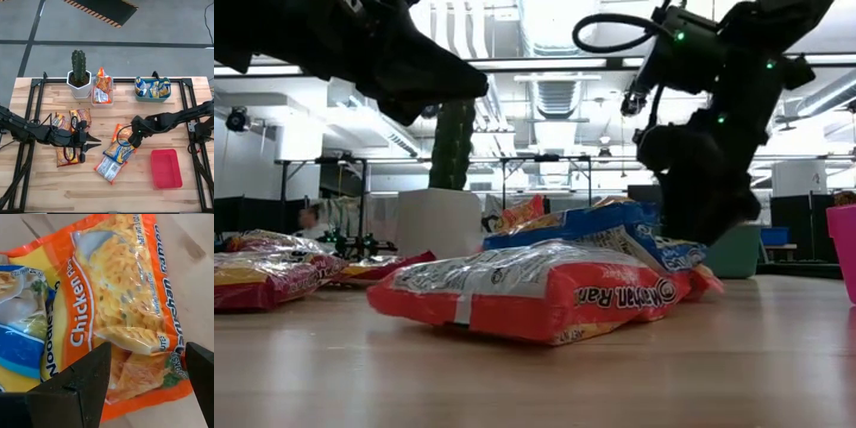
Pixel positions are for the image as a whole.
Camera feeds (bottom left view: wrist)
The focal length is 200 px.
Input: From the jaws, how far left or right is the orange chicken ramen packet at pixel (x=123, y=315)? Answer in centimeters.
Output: left by 1.7 cm
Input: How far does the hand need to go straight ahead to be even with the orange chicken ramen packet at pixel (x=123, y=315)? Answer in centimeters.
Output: approximately 0.6 cm
